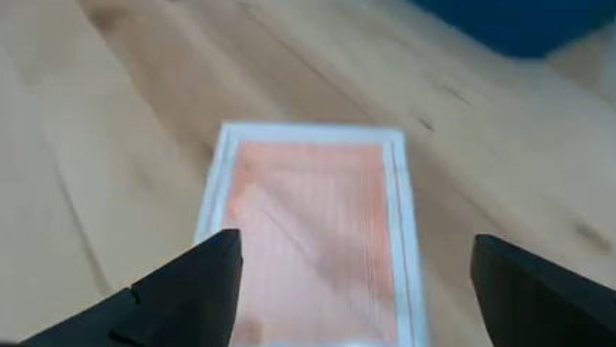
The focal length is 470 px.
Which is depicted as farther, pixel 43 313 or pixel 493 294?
pixel 43 313

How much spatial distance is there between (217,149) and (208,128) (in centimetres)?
1.4

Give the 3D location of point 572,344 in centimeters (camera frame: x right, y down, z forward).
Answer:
(4.1, 2.6, 7.1)

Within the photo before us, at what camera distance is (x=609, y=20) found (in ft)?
0.823

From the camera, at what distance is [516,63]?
0.764ft

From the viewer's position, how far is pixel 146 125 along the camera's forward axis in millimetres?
199

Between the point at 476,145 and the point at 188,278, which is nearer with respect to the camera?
the point at 188,278

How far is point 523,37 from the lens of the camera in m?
0.223

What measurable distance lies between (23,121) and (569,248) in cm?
22.2

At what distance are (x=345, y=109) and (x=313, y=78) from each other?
27 millimetres

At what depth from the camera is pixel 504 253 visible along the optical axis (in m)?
0.093

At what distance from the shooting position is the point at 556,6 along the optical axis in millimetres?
206

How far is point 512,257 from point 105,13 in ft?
0.828

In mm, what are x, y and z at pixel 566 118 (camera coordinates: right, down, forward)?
(115, -25, 206)

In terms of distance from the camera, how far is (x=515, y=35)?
22.5 cm

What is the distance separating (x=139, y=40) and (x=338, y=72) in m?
0.105

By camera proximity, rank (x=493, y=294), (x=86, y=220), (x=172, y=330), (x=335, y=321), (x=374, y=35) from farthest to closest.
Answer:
(x=374, y=35)
(x=86, y=220)
(x=335, y=321)
(x=493, y=294)
(x=172, y=330)

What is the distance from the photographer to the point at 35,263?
6.06 inches

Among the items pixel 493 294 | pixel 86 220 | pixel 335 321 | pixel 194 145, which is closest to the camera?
pixel 493 294

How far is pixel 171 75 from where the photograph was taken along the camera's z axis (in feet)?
0.731

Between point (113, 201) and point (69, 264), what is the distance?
28 millimetres

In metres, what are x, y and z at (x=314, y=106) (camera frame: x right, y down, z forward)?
(0.003, -0.030, 0.209)

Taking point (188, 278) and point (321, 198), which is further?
point (321, 198)
